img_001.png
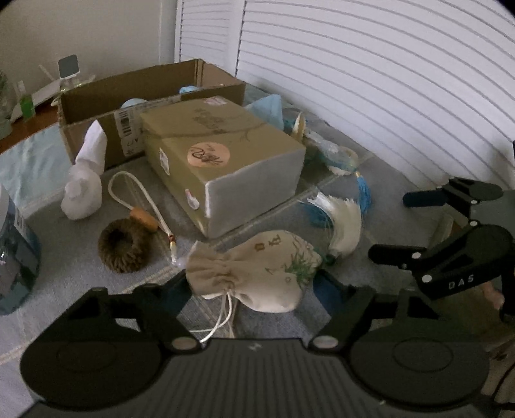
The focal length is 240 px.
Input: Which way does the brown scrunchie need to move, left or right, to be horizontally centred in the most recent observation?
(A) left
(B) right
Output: B
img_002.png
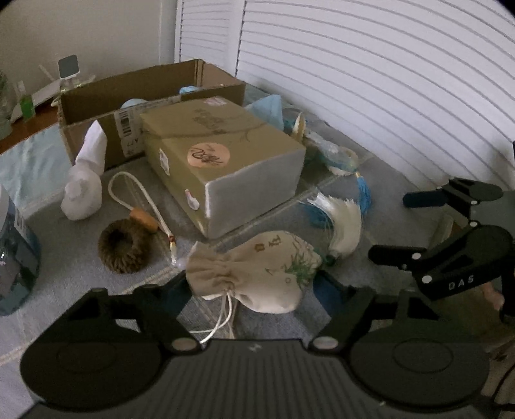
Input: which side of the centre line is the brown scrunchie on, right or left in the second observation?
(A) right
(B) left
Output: B
